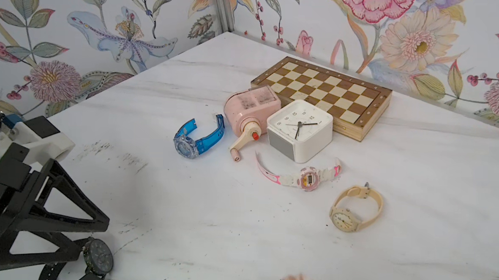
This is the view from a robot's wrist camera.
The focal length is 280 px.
If a visual-servo error is the pink-and-white watch located at column 311, row 177's pixel position minus the black watch located at column 96, row 252's, does the x part of that error point left or right?
right
With a dark bar growing down from the image's top, would the pink-and-white watch located at column 311, row 177 stay uncovered longer than the beige watch located at column 347, row 222?
no
